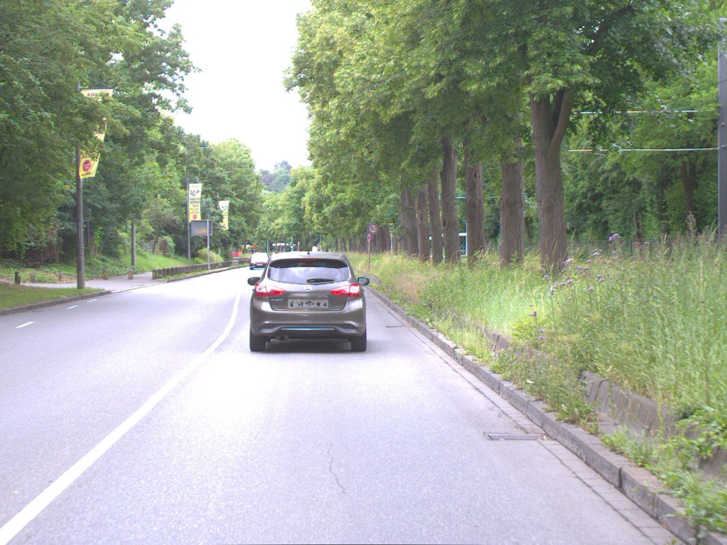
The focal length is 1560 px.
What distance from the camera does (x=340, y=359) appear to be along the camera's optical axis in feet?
73.7

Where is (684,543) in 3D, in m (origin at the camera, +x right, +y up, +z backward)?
(1.69, -1.42, -8.22)

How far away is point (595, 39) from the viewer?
26872 mm

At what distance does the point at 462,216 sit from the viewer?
53.9 metres

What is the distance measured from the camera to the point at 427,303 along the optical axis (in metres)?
35.0

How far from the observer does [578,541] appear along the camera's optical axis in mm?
8270

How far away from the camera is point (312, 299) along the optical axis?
73.5 feet

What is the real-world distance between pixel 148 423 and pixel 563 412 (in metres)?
3.66

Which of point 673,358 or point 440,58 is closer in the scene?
point 673,358

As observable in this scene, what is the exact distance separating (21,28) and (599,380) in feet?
114

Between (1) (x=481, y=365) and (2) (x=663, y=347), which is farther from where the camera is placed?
(1) (x=481, y=365)

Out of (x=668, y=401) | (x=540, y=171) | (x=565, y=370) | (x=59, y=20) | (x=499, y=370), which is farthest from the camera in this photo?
(x=59, y=20)

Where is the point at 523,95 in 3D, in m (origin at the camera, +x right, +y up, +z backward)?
(3.31, 3.65, -32.24)

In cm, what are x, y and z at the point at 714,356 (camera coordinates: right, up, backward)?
(251, -59, -1118)

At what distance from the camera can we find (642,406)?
11992 millimetres

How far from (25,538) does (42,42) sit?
117 ft

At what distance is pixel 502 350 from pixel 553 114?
10.3 meters

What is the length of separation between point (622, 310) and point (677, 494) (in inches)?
227

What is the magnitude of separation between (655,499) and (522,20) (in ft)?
62.7

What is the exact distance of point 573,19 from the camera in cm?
2672

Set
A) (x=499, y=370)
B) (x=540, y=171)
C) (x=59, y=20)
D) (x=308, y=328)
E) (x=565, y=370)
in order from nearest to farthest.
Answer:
(x=565, y=370) < (x=499, y=370) < (x=308, y=328) < (x=540, y=171) < (x=59, y=20)

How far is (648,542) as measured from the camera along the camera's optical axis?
8.24 metres

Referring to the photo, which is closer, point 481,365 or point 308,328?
point 481,365
